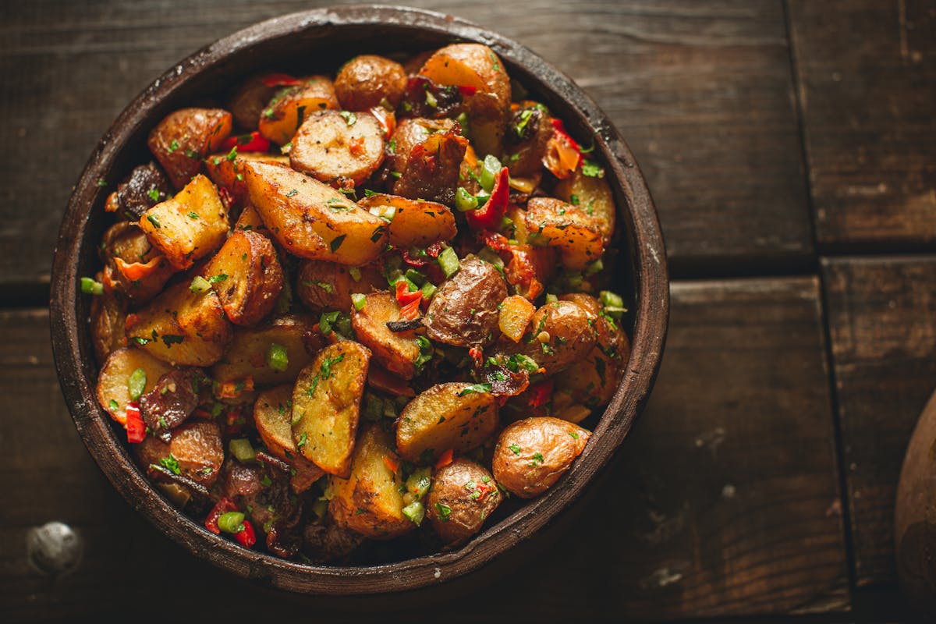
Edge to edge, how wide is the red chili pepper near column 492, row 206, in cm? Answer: Approx. 1.0 cm.
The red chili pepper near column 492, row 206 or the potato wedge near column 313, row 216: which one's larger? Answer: The potato wedge.
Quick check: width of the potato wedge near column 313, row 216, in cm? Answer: Approx. 3.1 cm.
